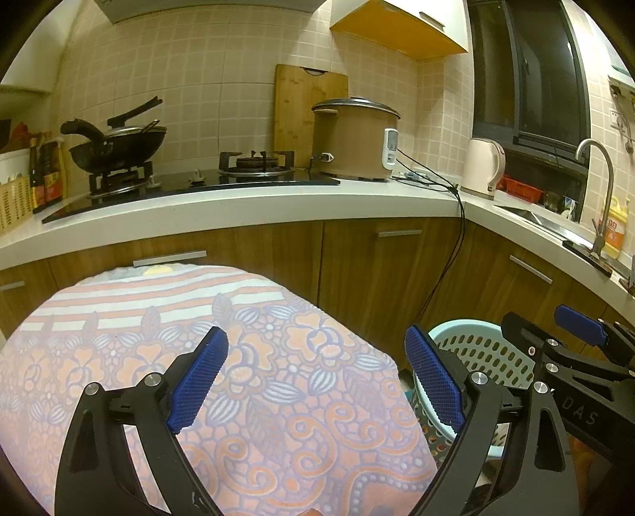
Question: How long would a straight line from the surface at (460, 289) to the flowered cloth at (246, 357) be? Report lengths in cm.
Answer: They're about 67.3 centimetres apart.

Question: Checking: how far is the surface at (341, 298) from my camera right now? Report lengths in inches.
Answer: Approximately 23.1 inches.

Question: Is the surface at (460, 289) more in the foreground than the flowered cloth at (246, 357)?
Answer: No.

